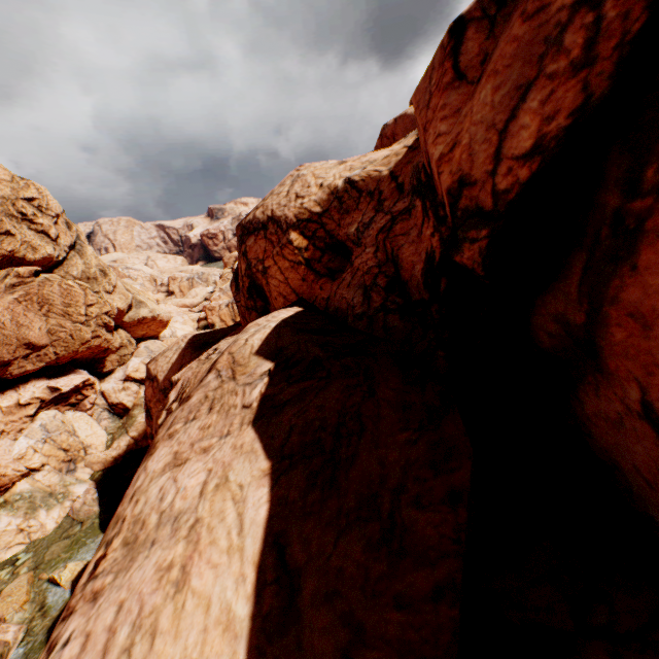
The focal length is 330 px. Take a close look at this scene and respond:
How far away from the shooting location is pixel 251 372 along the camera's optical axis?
9898 mm

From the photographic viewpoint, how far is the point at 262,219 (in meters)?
16.2

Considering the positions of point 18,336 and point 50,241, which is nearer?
point 18,336

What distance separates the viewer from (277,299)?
1641 centimetres

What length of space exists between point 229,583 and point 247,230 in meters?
15.3

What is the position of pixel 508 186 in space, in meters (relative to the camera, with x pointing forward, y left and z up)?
(6.44, -3.49, 2.79)

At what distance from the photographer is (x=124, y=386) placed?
1602 inches

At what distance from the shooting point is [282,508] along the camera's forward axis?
6141 millimetres

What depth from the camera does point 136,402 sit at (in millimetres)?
40188

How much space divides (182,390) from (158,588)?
8.05 m

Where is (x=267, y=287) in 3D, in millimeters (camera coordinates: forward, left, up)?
(16609, 3140, 2102)

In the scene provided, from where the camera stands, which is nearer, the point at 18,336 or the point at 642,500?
the point at 642,500

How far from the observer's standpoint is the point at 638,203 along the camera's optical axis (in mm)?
5066

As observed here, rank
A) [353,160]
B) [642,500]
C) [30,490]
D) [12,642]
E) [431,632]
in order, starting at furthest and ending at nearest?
[30,490] > [12,642] > [353,160] > [642,500] > [431,632]

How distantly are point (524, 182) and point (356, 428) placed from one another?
18.8 feet

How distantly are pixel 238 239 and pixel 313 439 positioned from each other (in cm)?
1423

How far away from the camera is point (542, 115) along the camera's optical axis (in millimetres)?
5469

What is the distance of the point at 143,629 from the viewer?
5348 mm

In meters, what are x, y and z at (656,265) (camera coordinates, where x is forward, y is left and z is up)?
(4.90, -4.86, 0.96)

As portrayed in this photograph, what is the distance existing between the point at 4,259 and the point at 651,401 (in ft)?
159

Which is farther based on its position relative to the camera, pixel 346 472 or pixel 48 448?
pixel 48 448

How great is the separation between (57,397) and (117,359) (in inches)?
379

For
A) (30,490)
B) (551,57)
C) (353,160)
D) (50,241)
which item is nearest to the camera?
(551,57)
